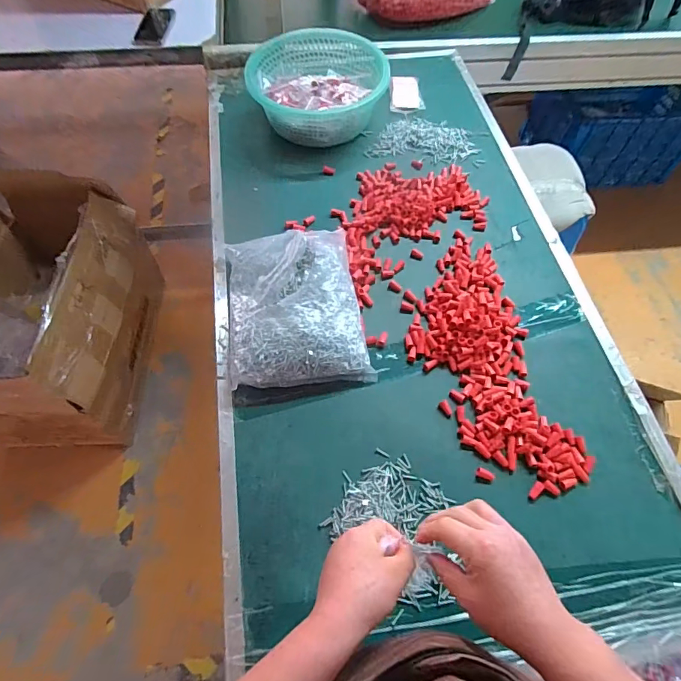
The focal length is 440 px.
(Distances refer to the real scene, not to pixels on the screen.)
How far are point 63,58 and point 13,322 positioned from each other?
0.683m

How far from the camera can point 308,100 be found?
0.848 m

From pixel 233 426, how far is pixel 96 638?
3.091ft

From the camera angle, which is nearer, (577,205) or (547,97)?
(577,205)

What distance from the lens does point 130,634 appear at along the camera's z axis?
1.132 meters

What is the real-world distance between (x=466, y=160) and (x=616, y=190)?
4.944 ft

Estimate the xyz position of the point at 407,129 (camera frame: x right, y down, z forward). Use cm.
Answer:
(13.9, -43.8, 90.9)

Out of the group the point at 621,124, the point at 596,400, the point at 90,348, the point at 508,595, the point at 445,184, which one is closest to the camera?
the point at 508,595

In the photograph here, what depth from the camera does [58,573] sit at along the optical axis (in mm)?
1163

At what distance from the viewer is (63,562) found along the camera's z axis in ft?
3.858

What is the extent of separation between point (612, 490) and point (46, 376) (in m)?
1.076

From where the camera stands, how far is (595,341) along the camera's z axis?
683 millimetres

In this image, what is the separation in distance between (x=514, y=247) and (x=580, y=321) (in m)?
0.171

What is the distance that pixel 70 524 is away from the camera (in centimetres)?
121.5

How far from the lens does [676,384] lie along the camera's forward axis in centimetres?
149.2

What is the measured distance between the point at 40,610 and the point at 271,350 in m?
1.075

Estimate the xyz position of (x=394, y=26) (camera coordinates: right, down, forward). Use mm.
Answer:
(149, -863, 1204)

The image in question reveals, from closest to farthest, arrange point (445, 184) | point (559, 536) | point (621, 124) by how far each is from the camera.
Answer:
point (559, 536) < point (445, 184) < point (621, 124)

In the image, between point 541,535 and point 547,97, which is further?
point 547,97

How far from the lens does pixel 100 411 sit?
111.0cm

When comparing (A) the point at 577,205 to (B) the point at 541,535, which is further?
(A) the point at 577,205

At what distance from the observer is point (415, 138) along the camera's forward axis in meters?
0.899

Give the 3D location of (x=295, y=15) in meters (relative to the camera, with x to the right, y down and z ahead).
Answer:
(-0.131, -0.956, 1.287)
